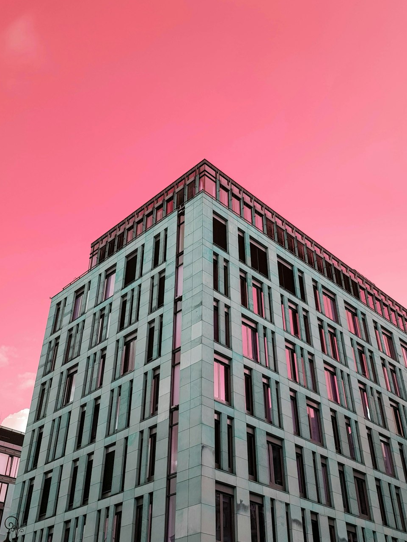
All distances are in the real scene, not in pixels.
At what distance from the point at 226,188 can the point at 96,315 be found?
63.0 feet

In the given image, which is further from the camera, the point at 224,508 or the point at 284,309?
the point at 284,309

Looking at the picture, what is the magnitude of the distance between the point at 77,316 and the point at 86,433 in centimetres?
1595

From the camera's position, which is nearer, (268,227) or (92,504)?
(92,504)

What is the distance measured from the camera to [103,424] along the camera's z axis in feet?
154

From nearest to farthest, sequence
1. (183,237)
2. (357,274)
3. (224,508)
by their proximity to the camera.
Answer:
(224,508) < (183,237) < (357,274)

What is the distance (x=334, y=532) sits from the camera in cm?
4360

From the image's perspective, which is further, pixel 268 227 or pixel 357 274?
pixel 357 274

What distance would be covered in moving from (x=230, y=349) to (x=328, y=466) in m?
14.2

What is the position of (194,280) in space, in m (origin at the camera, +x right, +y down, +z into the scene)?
(-0.74, 0.81, 45.94)

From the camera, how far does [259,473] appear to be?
4004 centimetres

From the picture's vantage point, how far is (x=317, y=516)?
42.8 meters

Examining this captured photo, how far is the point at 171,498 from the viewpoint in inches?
1466

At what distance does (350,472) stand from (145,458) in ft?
65.5

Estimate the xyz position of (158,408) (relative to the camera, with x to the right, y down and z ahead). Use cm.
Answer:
(-354, 1077, 4208)

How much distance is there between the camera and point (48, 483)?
49.9m

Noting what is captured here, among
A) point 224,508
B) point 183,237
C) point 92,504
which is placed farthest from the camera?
point 183,237

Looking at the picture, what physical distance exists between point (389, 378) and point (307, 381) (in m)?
18.0

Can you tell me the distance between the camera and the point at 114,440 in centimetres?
4502

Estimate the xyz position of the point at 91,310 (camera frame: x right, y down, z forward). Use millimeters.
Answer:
(-12186, 4337, 58215)

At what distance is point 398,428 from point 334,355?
12158 mm

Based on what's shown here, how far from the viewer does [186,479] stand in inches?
1425

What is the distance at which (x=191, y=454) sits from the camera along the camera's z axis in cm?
3681
